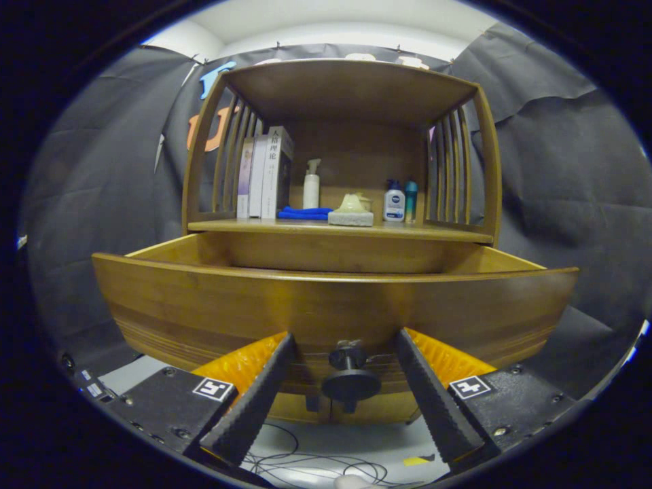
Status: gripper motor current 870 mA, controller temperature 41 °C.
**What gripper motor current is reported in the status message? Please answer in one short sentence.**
The reported gripper motor current is 870 mA.

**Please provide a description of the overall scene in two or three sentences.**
A wooden cabinet with an open shelf above a pulled-out drawer stands before dark fabric hangings. The shelf holds upright books, several bottles, a blue cloth and a pale item on a block. The two jaws of a gripper extend into view from the bottom of the image.

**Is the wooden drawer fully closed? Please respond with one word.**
No

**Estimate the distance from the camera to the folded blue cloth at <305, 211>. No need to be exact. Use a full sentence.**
In this image, the depth of the folded blue cloth at <305, 211> is roughly 513 mm.

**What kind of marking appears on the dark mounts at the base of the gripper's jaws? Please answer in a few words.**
Black-and-white square marker patterns

